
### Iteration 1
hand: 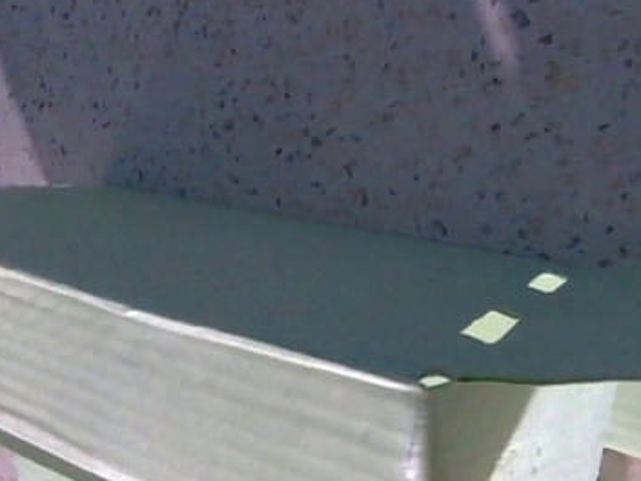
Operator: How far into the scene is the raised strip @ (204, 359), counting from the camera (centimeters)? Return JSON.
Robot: {"value_cm": 9.9}
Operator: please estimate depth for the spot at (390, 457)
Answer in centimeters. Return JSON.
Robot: {"value_cm": 8.9}
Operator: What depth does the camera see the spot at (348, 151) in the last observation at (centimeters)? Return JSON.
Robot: {"value_cm": 19.4}
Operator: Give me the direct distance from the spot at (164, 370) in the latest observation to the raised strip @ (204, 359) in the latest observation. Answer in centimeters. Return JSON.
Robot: {"value_cm": 0.8}

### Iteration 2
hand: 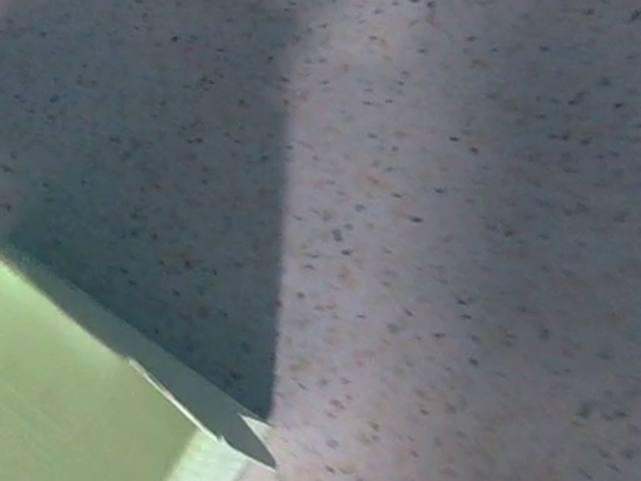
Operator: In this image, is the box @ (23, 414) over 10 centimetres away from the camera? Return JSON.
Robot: {"value": true}
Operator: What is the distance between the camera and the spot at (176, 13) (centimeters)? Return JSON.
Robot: {"value_cm": 31.6}
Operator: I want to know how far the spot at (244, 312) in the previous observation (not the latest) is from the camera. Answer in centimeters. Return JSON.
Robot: {"value_cm": 10.8}
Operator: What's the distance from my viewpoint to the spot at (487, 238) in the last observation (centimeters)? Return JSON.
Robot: {"value_cm": 24.5}
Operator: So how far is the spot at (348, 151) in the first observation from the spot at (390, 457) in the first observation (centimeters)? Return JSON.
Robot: {"value_cm": 11.7}
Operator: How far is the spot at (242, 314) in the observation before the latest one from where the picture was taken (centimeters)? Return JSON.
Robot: {"value_cm": 10.7}
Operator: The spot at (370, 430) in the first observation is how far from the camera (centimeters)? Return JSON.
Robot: {"value_cm": 8.9}
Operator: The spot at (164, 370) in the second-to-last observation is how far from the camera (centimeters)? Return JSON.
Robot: {"value_cm": 10.3}
